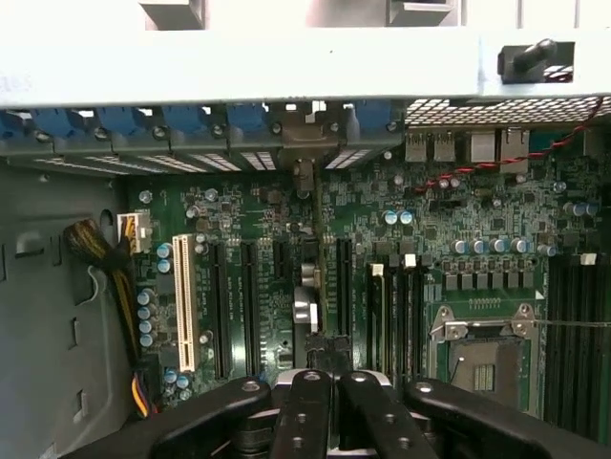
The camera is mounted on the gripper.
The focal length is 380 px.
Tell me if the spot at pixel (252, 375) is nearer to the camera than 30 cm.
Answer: Yes.
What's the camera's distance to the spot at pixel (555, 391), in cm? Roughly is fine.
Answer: About 26 cm from the camera.
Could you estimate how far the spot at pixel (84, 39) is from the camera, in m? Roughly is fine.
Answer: It's about 0.09 m away.
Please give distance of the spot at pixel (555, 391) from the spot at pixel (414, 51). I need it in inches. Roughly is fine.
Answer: Roughly 11 in.
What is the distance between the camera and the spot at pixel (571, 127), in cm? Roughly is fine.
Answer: About 22 cm.
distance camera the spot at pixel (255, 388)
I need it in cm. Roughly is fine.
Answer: Looks like 10 cm.
